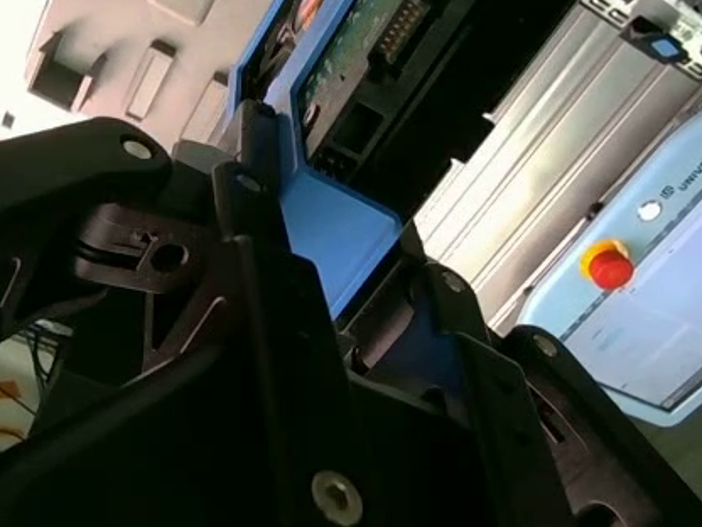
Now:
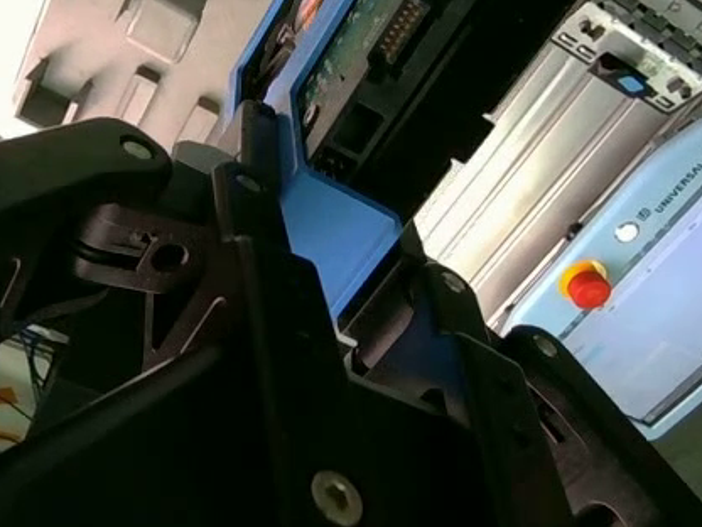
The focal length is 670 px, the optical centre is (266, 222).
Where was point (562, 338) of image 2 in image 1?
[577, 325]
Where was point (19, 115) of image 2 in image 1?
[31, 89]
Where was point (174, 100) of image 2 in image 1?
[190, 74]
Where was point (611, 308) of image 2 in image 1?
[632, 289]
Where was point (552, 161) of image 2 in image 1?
[575, 137]
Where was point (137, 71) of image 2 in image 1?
[152, 45]
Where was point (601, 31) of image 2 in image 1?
out of view
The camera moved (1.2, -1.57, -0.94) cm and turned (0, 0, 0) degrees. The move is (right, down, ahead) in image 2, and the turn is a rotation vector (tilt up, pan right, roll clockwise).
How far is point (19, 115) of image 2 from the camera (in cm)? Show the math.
In image 1: (31, 89)
Lens distortion: small
Without the rotation = (31, 89) rotated by (0, 0, 0) degrees = (31, 89)
Disparity in y = 89 − 115 = -26 px
Pixels from centre = 89 − 222 = -133 px
Depth = (focal length × move down − pixels from centre × move ahead) ÷ disparity = (670 × (-1.57) − (-133) × (-0.94)) ÷ (-26) = (-1051.9 − 125.02) ÷ (-26) = -1176.92 ÷ (-26) = 45.3 cm
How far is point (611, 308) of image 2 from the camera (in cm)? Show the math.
In image 1: (632, 289)
Lens distortion: small
Without the rotation = (632, 289) rotated by (0, 0, 0) degrees = (632, 289)
Disparity in x = 632 − 611 = 21 px
Pixels from centre = 632 − 266 = 366 px
Depth = (focal length × move right − pixels from centre × move ahead) ÷ disparity = (670 × 1.2 − 366 × (-0.94)) ÷ 21 = (804 − (-344.04)) ÷ 21 = 1148.04 ÷ 21 = 54.7 cm
